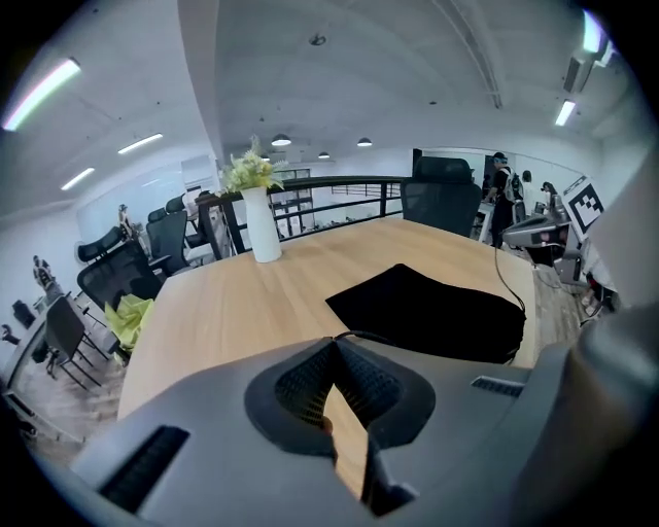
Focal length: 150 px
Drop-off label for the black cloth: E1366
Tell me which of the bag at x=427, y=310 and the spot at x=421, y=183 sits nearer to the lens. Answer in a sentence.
In the comparison between the bag at x=427, y=310 and the spot at x=421, y=183, the closer to the camera is the bag at x=427, y=310.

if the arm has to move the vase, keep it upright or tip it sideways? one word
Upright

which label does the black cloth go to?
The black cloth goes to E1366.

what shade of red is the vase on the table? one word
White

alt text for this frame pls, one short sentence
Fisheye view from a gripper over a wooden table in a bright office-like room.

